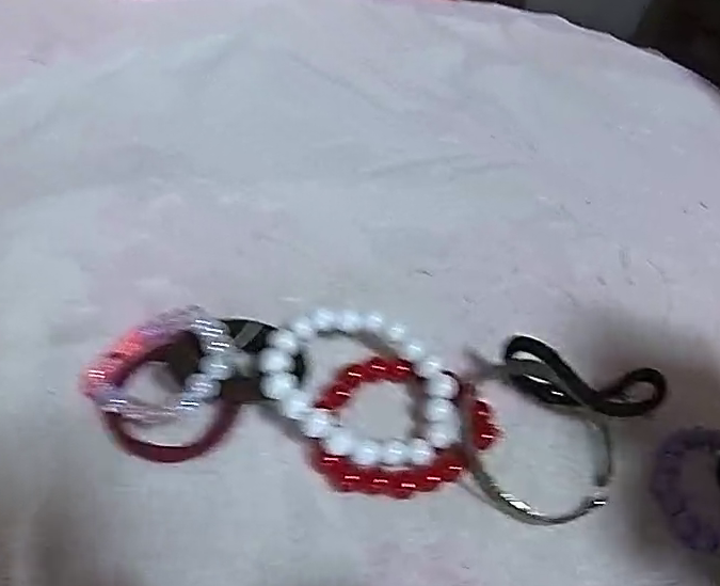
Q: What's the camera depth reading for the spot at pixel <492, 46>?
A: It's about 54.5 cm away.
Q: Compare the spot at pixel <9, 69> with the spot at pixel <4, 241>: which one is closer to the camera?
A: The spot at pixel <4, 241>.
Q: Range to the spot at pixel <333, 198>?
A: Close to 32.4 cm.
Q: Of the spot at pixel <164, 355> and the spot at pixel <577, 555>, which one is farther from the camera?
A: The spot at pixel <164, 355> is further.
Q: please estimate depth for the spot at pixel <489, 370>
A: 25.4 cm.
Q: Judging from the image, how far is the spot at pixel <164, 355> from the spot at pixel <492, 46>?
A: Just about 43.1 cm.
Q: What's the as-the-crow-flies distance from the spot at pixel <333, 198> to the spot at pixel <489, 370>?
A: Estimated: 12.3 cm.
